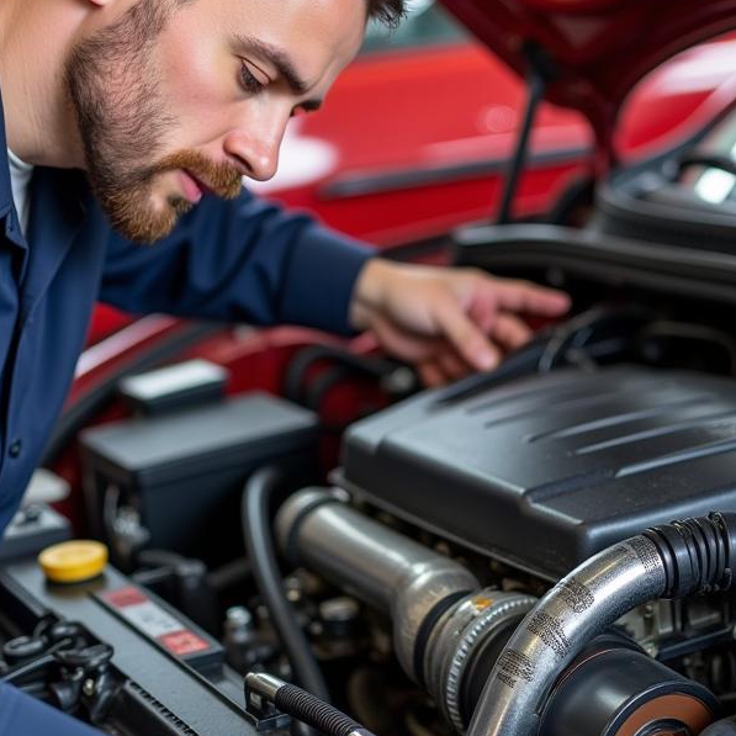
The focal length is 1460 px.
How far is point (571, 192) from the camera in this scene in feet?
7.23

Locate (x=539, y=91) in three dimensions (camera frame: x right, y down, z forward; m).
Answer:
(0.25, -0.40, 2.13)

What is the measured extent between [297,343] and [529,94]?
19.9 inches

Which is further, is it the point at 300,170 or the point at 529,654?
the point at 300,170

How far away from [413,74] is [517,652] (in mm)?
2210

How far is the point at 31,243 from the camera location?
156 cm

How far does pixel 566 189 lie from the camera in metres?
2.22

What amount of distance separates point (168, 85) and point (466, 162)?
149cm

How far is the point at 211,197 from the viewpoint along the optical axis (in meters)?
1.92

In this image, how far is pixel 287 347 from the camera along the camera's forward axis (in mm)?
2226

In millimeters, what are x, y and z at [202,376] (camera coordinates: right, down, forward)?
(-228, 12, 2027)

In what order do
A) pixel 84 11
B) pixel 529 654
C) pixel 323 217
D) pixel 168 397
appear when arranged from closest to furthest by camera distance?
pixel 529 654, pixel 84 11, pixel 168 397, pixel 323 217

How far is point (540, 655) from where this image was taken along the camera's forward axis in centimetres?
111

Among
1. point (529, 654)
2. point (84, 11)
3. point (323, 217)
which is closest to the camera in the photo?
point (529, 654)

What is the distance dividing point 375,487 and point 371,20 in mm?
485

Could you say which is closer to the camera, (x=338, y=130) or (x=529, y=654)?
(x=529, y=654)

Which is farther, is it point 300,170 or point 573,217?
point 300,170

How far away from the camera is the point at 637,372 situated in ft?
5.49

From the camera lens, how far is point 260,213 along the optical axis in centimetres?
199

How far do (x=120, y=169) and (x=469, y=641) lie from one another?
58 cm

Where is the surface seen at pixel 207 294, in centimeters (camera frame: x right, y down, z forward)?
(-21, -10, 196)

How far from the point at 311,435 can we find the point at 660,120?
1.53 m

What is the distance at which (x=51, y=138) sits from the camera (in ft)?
4.92
